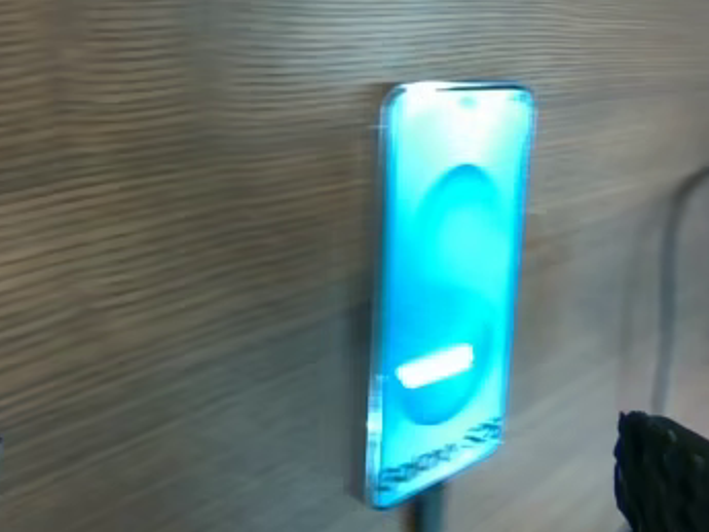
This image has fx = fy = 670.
Question: Gripper-frame vertical error to the phone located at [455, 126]? In centimeters, please. Tell me briefly.
Answer: I'd say 0.3 centimeters up.

Question: By how much should the gripper move forward to bring its tips level with the phone? In centimeters, please. Tell me briefly.
Answer: 13.0 centimeters ahead.

Question: The gripper needs to line up with the phone; what side-to-side move does that take? In centimeters, please. Tell me briefly.
Answer: About 4.4 centimeters to the right.

